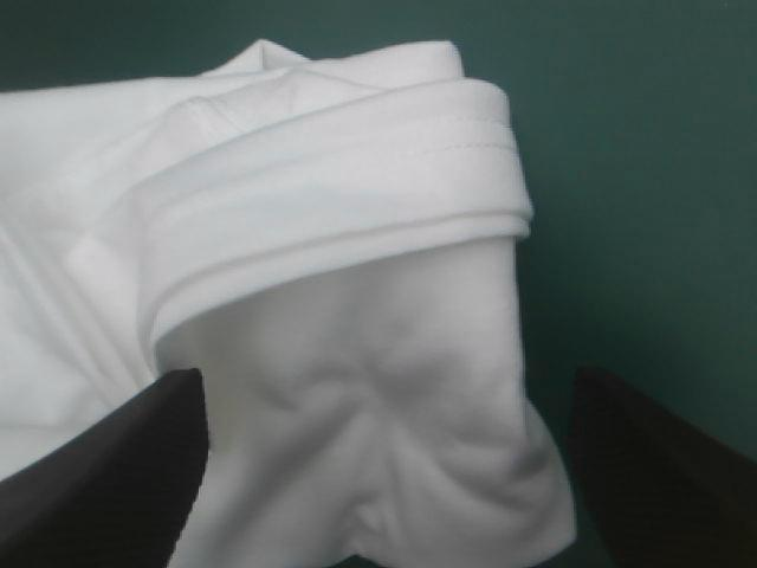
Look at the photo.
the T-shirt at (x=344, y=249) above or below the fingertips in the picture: above
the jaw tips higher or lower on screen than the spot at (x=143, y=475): higher
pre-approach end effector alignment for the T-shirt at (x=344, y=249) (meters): left 0.009 / up 0.027
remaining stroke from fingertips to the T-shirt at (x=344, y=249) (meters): 0.025
